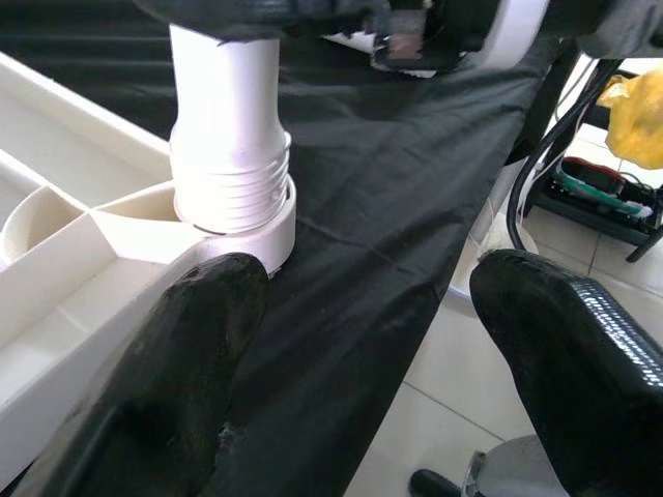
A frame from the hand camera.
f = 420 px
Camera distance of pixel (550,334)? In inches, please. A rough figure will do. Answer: 3 inches
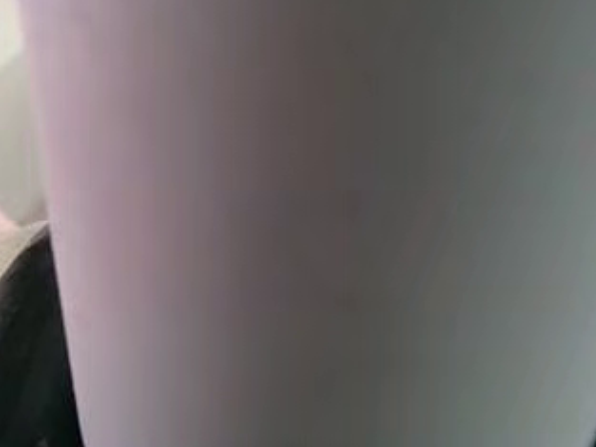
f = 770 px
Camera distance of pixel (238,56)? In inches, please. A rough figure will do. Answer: 2 inches
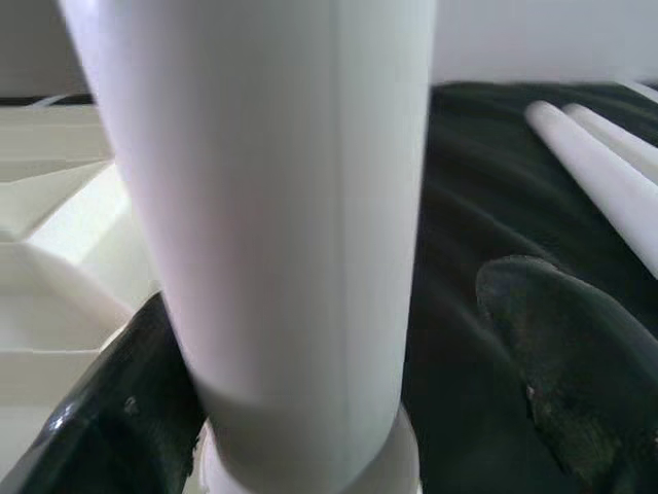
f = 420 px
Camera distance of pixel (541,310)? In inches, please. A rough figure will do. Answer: 3 inches
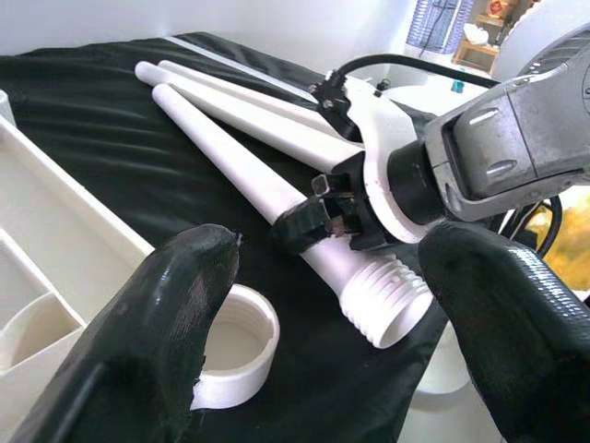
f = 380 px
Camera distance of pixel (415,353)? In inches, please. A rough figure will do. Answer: 10 inches
